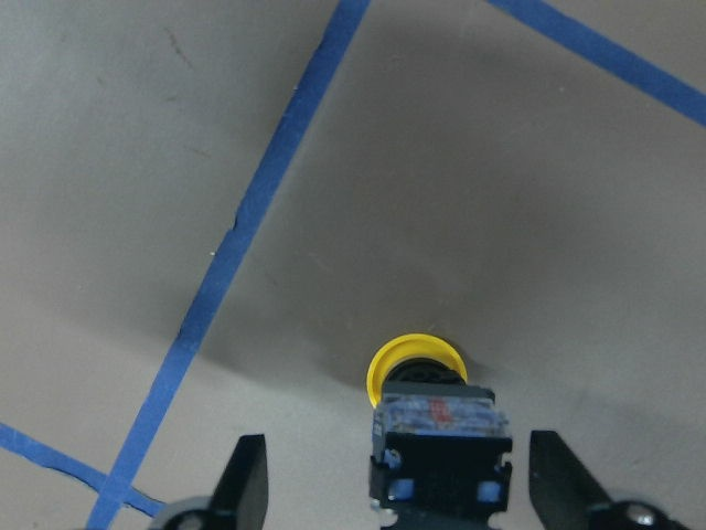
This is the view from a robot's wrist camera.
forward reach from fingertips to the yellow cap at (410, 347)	40 millimetres
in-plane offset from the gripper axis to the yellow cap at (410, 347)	right: 8 millimetres, up: 22 millimetres
